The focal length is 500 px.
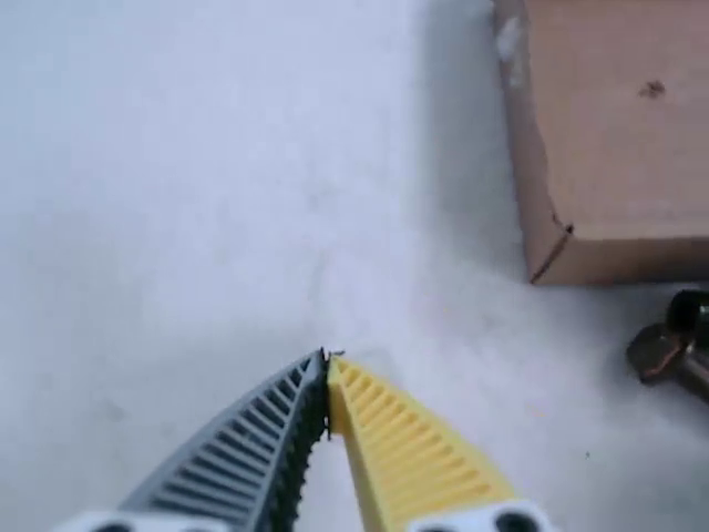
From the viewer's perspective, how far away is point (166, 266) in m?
0.177

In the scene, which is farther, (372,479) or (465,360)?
(465,360)

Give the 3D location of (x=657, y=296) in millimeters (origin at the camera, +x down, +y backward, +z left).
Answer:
(9, -167, -101)

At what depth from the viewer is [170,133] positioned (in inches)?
7.77

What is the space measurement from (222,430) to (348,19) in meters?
0.184

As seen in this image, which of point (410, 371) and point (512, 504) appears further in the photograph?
point (410, 371)

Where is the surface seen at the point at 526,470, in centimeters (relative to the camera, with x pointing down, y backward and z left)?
(6.0, -14.9, -5.1)

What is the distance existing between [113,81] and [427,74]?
0.129 m

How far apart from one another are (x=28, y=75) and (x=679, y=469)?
0.279m

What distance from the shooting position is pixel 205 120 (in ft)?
0.653

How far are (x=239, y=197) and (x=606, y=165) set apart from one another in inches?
5.34

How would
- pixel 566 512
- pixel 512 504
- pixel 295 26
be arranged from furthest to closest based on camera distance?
pixel 295 26, pixel 566 512, pixel 512 504

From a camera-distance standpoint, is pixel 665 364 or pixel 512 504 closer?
pixel 512 504

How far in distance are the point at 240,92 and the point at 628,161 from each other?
0.152m

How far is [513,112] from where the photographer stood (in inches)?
7.28

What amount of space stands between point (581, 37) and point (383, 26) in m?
0.082

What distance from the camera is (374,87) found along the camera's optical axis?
0.664 ft

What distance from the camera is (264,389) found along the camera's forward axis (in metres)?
0.109

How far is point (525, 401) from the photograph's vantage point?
15.6 centimetres

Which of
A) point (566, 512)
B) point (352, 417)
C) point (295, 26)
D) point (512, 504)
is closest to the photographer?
point (512, 504)

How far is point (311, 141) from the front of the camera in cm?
19.4

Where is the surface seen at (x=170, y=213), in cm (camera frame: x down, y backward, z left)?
(-2.0, -18.4, 6.8)

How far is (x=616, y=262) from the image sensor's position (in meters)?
0.151
